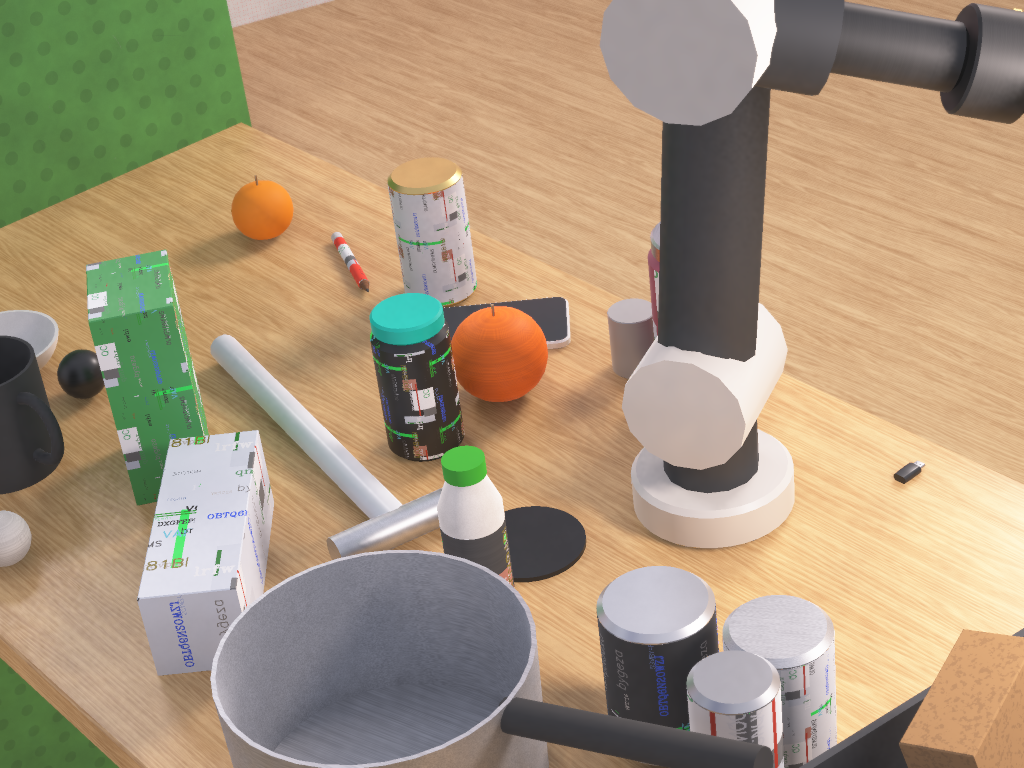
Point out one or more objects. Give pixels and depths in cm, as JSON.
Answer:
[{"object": "pot", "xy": [414, 677], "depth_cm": 132.6}, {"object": "hammer", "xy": [333, 460], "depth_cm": 152.9}]

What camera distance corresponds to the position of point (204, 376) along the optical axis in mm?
1700

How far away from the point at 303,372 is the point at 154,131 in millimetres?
497

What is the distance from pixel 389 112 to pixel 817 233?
101.3 cm

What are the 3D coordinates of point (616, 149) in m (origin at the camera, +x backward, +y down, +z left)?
(-3.673, -0.441, -0.197)

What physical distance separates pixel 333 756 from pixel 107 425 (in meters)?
0.483

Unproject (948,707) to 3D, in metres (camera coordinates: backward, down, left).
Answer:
(-1.020, 0.169, -0.228)

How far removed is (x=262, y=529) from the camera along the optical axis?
1.461m

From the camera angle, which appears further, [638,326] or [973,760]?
[638,326]

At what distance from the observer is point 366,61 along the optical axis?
4149 millimetres

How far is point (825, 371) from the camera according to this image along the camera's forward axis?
2968mm

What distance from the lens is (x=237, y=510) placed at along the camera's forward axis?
1406 millimetres

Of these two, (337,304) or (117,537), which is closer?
(117,537)

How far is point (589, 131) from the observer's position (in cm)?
375.0

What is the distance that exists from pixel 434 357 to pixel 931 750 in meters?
0.608

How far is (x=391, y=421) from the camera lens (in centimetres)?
153.8

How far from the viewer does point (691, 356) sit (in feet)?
4.432

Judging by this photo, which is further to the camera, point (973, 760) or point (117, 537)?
point (117, 537)
